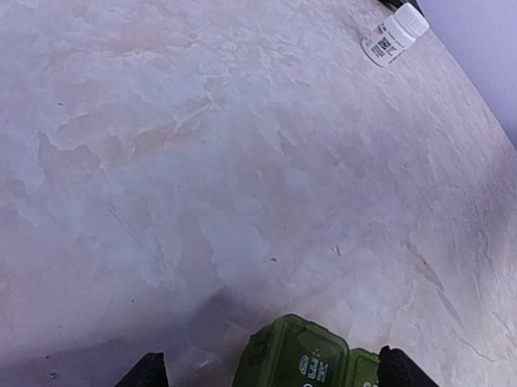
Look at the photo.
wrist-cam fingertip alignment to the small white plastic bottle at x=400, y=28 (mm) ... right: 111, up: 86
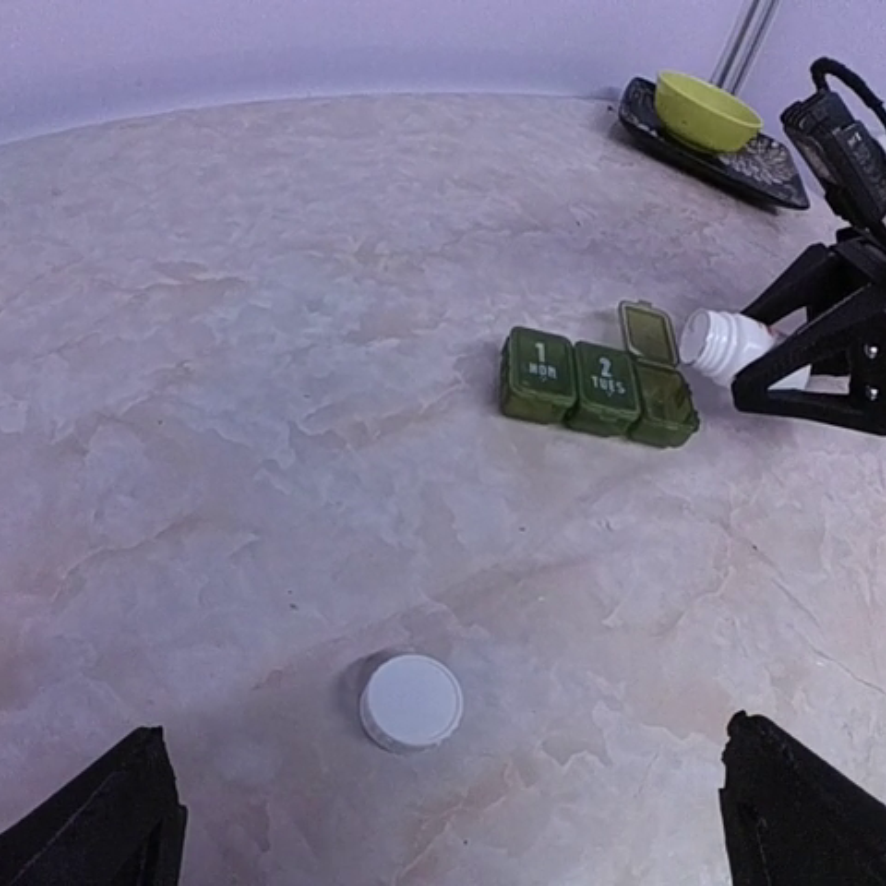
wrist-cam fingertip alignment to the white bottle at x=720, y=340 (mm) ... right: 116, up: 15
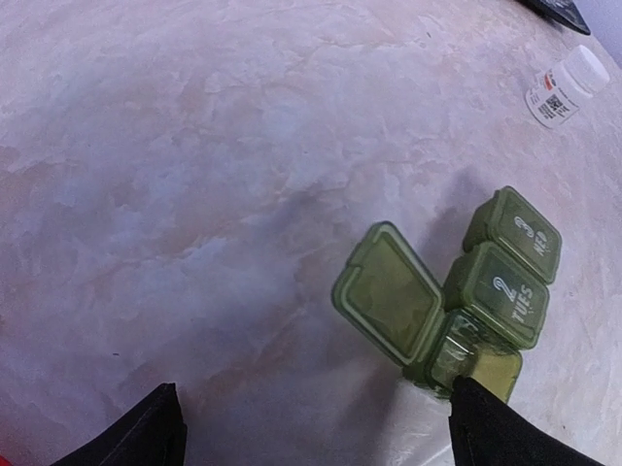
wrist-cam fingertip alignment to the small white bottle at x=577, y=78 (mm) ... right: 160, up: 106
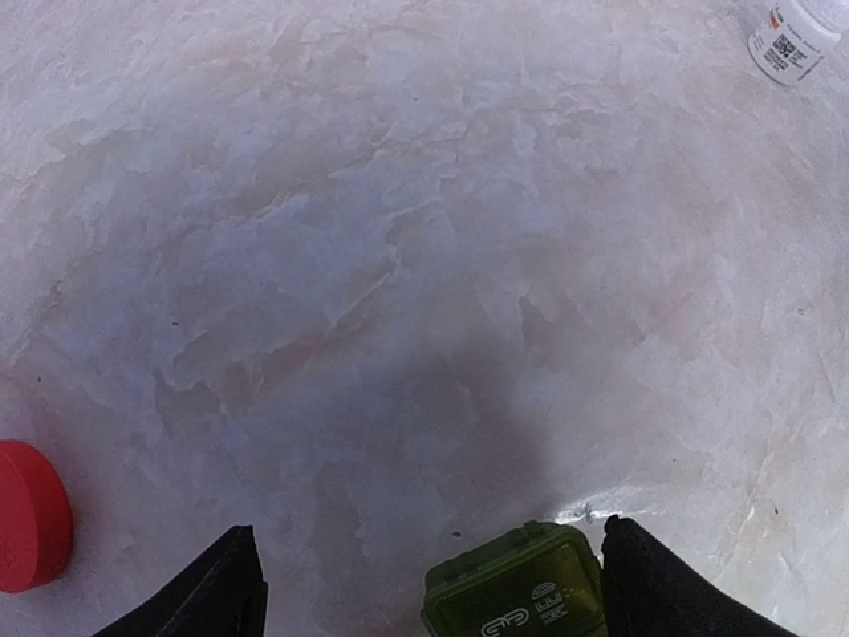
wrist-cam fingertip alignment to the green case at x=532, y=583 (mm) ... right: 22, down: 5
